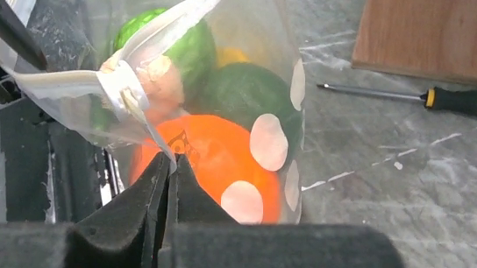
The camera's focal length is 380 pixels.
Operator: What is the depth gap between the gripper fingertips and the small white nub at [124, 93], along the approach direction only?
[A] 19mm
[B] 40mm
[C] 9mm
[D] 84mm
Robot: C
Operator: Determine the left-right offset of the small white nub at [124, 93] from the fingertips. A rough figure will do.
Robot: left by 16mm
